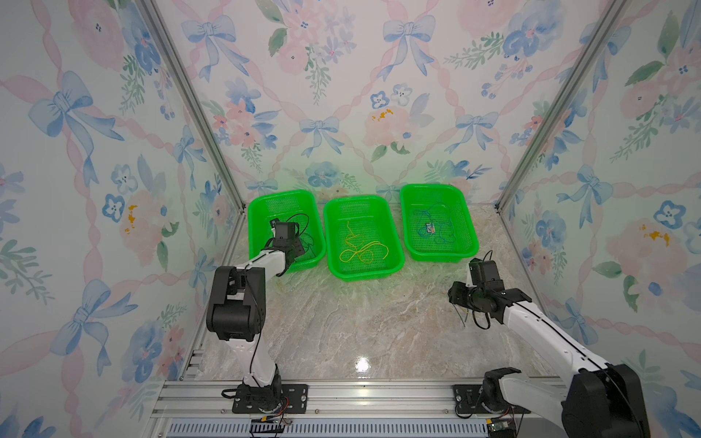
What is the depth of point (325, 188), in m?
1.205
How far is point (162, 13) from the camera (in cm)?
72.7
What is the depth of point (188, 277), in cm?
89.6
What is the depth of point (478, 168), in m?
1.114
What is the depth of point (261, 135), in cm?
100.8
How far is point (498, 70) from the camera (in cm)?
84.3
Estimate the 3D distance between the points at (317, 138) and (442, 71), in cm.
47.0
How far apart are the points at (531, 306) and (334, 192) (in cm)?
86.8
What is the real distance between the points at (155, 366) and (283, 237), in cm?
49.5
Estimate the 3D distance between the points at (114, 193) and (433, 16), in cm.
91.0
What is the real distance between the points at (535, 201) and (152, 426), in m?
1.422
